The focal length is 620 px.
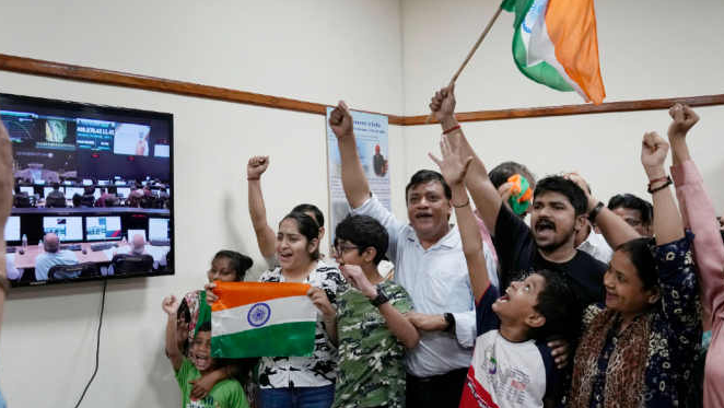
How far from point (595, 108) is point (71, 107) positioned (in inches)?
134

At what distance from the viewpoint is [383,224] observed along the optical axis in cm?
296

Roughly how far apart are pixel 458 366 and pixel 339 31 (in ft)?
8.59

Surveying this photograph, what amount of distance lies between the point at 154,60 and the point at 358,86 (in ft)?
5.30

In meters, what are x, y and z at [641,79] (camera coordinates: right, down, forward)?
(1.93, -0.86, 4.40)

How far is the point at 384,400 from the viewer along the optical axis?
254 cm

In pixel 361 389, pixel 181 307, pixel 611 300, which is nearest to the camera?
pixel 611 300

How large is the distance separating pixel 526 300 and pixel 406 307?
0.62 metres

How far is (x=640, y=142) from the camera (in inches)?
175

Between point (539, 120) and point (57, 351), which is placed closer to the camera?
point (57, 351)

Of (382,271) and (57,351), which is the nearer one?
(57,351)

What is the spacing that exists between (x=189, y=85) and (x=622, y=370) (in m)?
2.49

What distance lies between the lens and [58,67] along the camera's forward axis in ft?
9.13

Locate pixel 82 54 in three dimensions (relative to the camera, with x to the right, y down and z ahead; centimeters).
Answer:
(-130, -70, 290)

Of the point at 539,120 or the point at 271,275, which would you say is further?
the point at 539,120

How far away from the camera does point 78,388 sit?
2.81 m

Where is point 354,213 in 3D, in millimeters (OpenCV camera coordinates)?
(-34, 47, 2922)

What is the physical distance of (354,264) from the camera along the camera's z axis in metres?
2.73

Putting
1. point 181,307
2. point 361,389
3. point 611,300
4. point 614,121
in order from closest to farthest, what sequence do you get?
point 611,300
point 361,389
point 181,307
point 614,121

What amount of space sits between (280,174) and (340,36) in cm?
114

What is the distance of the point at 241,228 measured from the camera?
11.6 feet

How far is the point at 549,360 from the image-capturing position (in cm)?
207

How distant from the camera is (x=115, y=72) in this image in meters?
3.01
